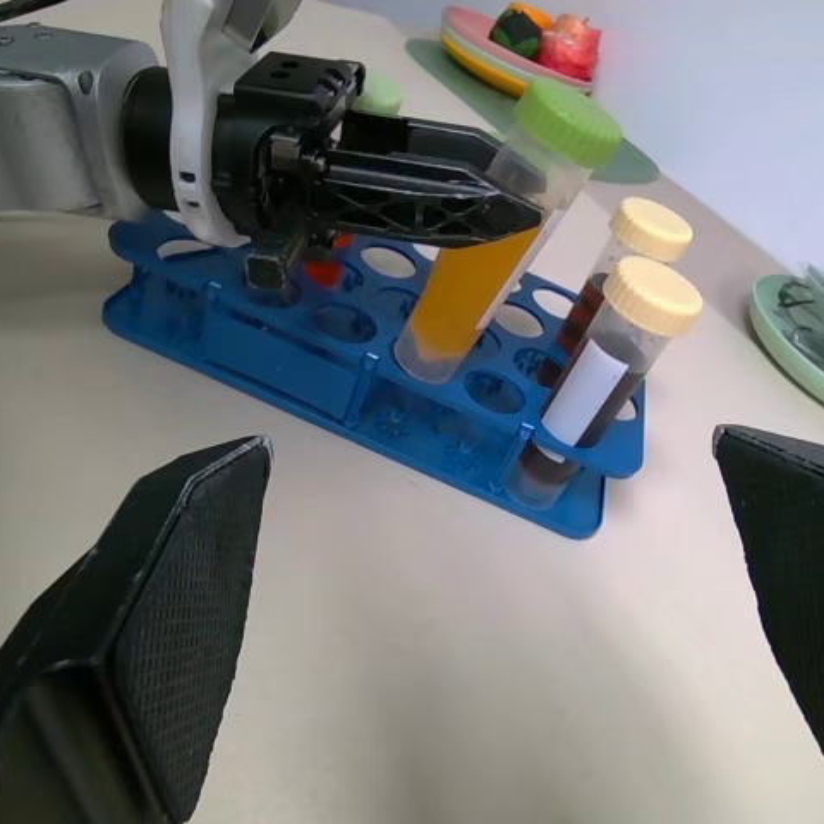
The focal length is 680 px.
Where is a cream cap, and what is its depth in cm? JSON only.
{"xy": [644, 290], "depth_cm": 22.7}
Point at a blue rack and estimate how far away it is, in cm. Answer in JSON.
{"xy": [309, 352], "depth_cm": 28.0}
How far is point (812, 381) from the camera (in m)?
0.479
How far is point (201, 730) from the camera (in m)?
0.074
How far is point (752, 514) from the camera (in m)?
0.092
